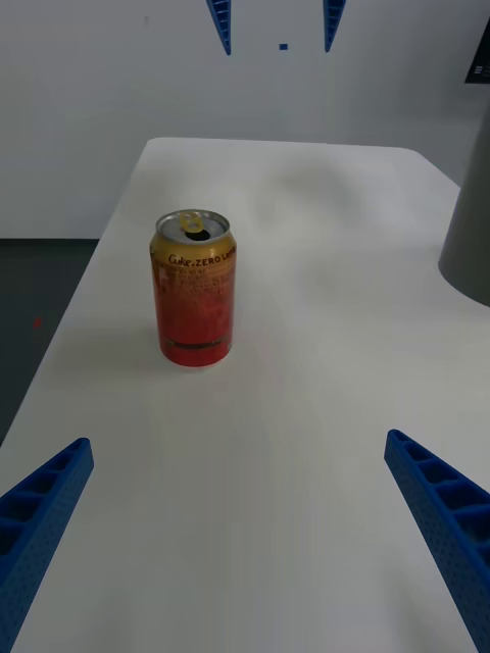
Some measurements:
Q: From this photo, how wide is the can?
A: ~6.1 cm
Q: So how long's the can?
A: ~12.9 cm
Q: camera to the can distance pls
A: ~28.2 cm
